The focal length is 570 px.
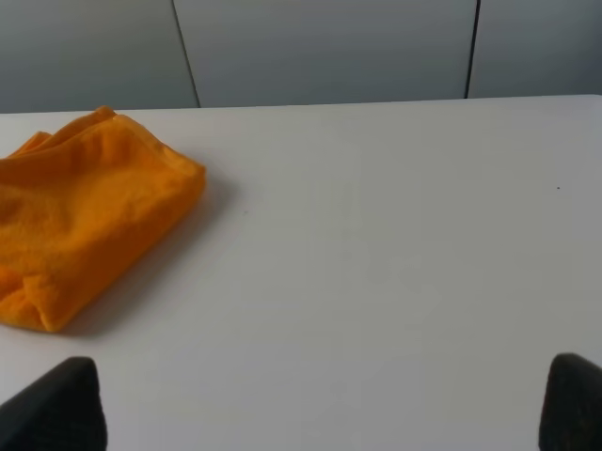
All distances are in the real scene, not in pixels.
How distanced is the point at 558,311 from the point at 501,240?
0.276 ft

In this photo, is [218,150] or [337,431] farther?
[218,150]

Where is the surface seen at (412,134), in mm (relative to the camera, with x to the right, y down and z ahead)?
(122, -104, 643)

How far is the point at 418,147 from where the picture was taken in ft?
2.06

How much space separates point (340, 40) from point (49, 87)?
1.486 ft

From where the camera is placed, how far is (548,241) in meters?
0.53

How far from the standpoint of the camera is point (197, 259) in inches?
21.23

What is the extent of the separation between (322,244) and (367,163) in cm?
12.4

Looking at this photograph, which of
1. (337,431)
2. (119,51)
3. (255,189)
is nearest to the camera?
(337,431)

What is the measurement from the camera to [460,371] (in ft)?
1.47

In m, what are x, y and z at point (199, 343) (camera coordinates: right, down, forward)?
(-0.086, 0.097, 0.478)

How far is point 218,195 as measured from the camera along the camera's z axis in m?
0.59

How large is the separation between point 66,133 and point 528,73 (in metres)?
0.63

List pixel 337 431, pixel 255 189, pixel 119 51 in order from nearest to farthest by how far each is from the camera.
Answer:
pixel 337 431, pixel 255 189, pixel 119 51

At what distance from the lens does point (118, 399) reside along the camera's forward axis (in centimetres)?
44.8

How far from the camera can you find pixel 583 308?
482 millimetres

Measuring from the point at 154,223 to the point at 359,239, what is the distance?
0.20 m

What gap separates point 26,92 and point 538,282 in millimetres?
792

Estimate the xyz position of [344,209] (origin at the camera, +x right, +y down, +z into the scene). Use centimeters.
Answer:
(4.2, -1.9, 57.2)

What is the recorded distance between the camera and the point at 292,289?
0.51 metres

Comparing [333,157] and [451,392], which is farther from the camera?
[333,157]

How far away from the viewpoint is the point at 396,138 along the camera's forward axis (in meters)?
0.64

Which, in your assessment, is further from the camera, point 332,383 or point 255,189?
point 255,189
